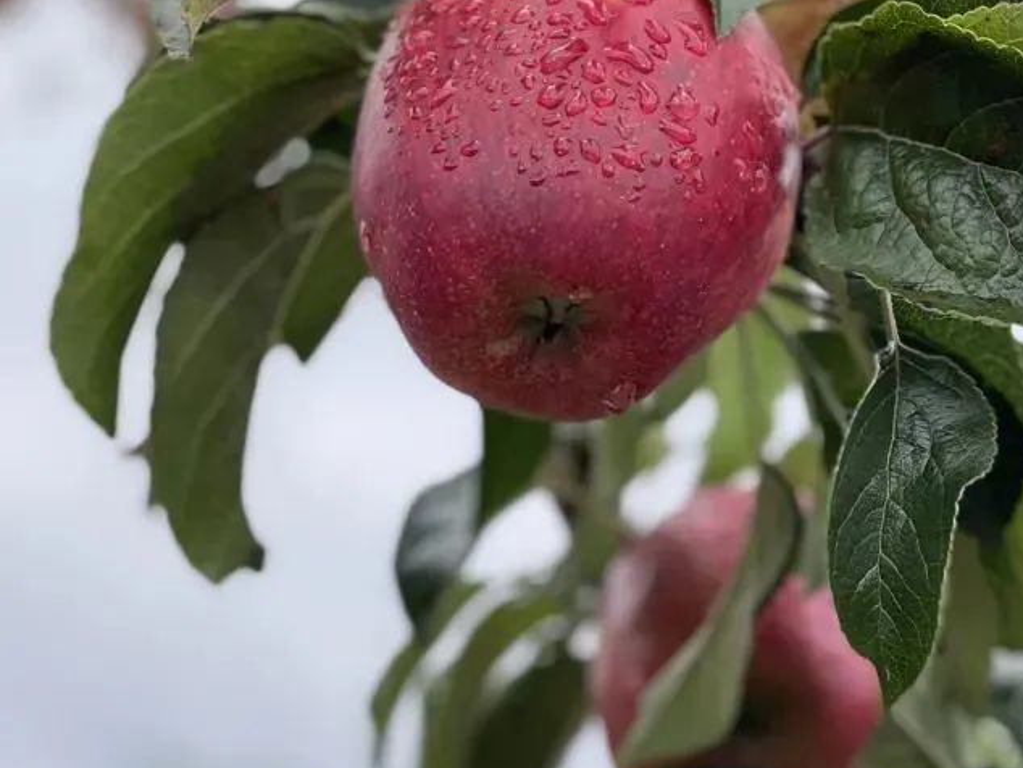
Query: Give the 3D distance separating the dark green leaf located at (x=233, y=339) and the ripe red apple located at (x=570, y=171). Answer in centimetres. Number only.
Result: 14.4
Query: Give the 3D distance separating the spot at (x=146, y=231) and the spot at (x=917, y=371). Answer in centimetres. Number only.
Result: 16.5
Query: Give the 3D distance separating the spot at (x=873, y=89) and the spot at (x=173, y=89). Answer in centimetres. Number only.
Result: 13.2
Query: How much distance separates the camera from the dark green leaf located at (x=233, y=339) in centimetres? Number only.
Result: 69.8
